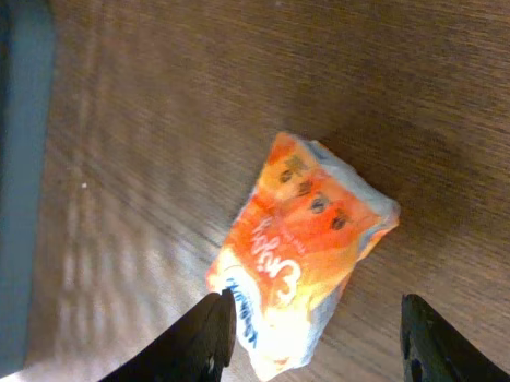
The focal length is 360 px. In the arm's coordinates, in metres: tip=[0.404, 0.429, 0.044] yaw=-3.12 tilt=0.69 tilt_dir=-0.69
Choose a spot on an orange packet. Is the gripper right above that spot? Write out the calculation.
Orange packet: at (312, 223)
Where the gripper would land: (343, 293)
Error right in the picture ≈ -0.009 m
Error up in the picture ≈ 0.022 m
Picture right, in the arm's axes = (cos(yaw), sin(yaw)) = (cos(-3.12), sin(-3.12)) = (-1.000, -0.022)
Picture up, in the arm's axes = (-sin(yaw), cos(yaw)) = (0.022, -1.000)
Move = error right × picture right + error up × picture up = -0.009 × (-1.000, -0.022) + 0.022 × (0.022, -1.000) = (0.009, -0.022) m
New position = tip + move = (0.404, 0.429) + (0.009, -0.022) = (0.413, 0.407) m
Distance to move = √(0.009² + (-0.022)²) = 0.024 m
Lined up (within 0.02 m)? 0.024 ≥ 0.02, so no
